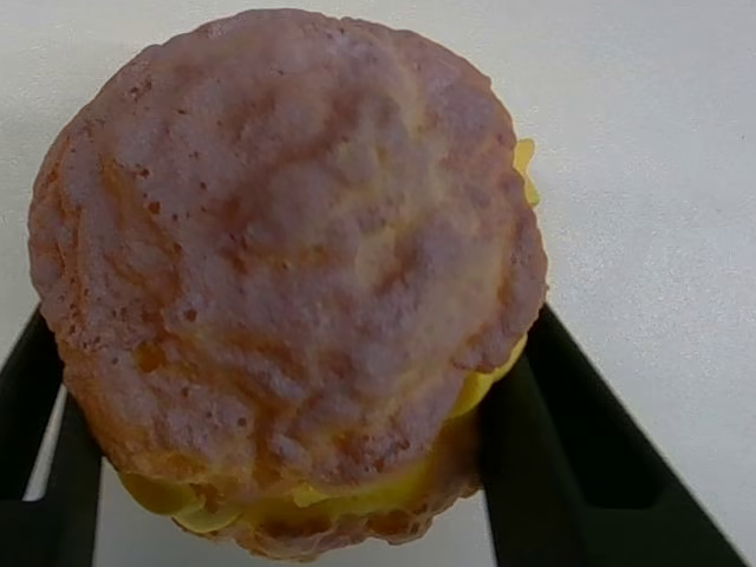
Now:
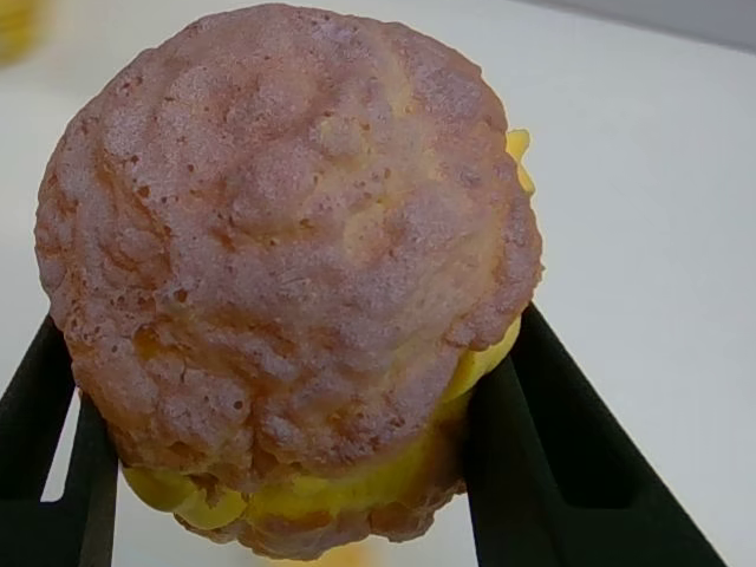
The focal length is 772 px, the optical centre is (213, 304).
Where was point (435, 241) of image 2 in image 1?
moved
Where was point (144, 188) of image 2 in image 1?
moved
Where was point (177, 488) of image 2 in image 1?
on the gripper
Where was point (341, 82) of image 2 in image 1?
moved
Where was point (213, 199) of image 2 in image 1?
moved
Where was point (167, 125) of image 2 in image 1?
moved
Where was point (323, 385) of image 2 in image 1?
moved
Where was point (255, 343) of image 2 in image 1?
moved
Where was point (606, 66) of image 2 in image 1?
out of view
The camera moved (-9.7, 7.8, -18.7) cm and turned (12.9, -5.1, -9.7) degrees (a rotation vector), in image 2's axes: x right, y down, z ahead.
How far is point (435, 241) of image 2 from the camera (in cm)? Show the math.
Match in image 1: it moved, so can't triangulate
Depth ≈ 9.2 cm
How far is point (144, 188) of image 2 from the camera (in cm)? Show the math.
Match in image 1: it moved, so can't triangulate
Depth ≈ 9.4 cm
